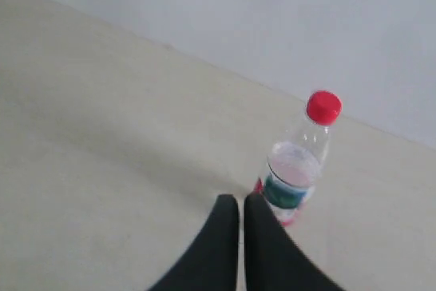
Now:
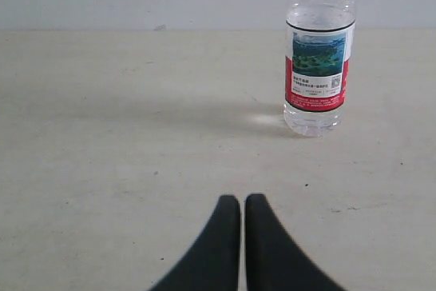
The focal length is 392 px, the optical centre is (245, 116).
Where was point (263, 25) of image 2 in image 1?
[262, 83]
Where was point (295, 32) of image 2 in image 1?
[270, 173]
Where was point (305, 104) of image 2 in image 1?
hidden
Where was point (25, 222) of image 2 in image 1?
[16, 251]
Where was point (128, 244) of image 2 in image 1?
out of view
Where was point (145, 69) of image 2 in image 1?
[147, 101]
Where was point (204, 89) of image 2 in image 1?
[191, 146]
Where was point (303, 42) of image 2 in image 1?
[274, 183]
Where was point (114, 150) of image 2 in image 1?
[100, 195]
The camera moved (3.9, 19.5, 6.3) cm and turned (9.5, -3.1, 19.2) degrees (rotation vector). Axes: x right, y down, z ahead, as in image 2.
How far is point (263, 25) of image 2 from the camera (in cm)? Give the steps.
In image 1: (262, 83)
Lens distortion: small
With the camera's turn undone = (262, 83) rotated by (-9.5, 3.1, -19.2) degrees = (282, 140)
Parallax in y = 140 - 25 = 115 px
Pixels from centre = 140 - 116 = 24 px
Depth = (focal length · move down - pixels from centre · move ahead) / parallax = (392 · 19.5 - 24 · 6.3) / 115 = (7644 - 151.2) / 115 = 7492.8 / 115 = 65.2 cm
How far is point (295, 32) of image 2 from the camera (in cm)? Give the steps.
In image 1: (270, 173)
Lens distortion: small
With the camera's turn undone = (270, 173) rotated by (-9.5, 3.1, -19.2) degrees = (322, 225)
Parallax in y = 225 - 32 = 193 px
Pixels from centre = 225 - 116 = 109 px
Depth = (focal length · move down - pixels from centre · move ahead) / parallax = (392 · 19.5 - 109 · 6.3) / 193 = (7644 - 686.7) / 193 = 6957.3 / 193 = 36.0 cm
